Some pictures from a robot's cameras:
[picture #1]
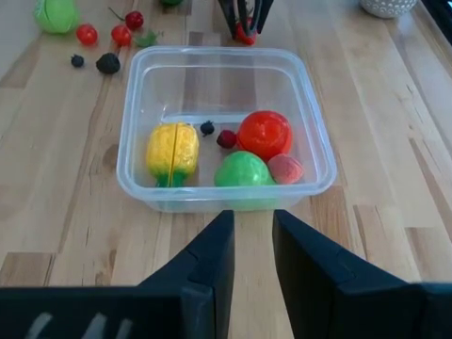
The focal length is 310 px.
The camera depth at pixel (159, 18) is 429mm.
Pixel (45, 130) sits 305mm from the camera.
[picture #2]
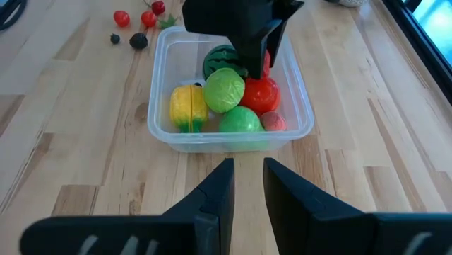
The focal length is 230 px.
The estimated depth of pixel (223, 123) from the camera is 260mm.
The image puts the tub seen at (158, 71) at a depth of 269mm.
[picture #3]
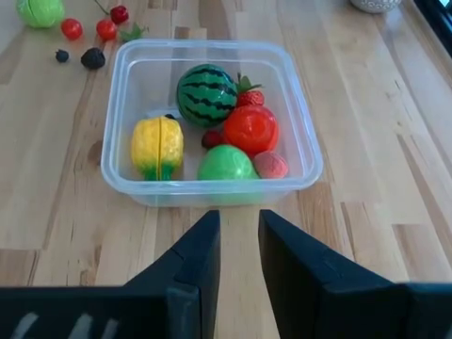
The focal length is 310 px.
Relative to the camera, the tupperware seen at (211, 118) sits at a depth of 311mm.
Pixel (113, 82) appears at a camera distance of 273mm.
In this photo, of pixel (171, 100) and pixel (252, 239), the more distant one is pixel (171, 100).
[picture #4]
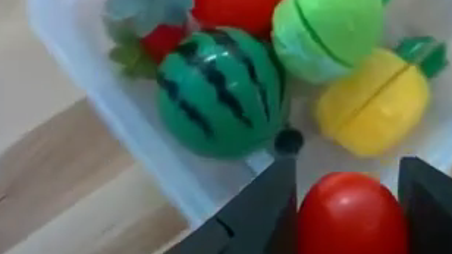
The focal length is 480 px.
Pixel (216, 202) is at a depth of 223mm.
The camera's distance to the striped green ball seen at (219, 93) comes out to 197mm.
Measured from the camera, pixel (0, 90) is 267mm away.
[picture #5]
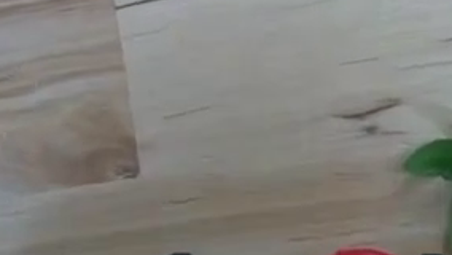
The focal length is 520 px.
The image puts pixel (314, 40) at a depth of 110mm.
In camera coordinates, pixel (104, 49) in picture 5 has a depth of 112mm.
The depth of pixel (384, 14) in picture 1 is 481mm.
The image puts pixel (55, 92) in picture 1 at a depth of 333mm.
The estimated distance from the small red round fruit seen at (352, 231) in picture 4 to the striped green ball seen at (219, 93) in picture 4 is 115mm.
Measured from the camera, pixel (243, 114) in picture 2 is 257mm away.
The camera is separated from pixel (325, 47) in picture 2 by 426mm.
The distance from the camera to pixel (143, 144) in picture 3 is 267mm.
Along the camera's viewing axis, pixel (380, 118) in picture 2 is 346mm out.
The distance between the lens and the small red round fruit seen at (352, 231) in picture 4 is 91mm.
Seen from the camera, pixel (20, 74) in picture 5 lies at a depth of 113mm.
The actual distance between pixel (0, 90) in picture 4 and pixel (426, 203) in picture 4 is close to 240mm.
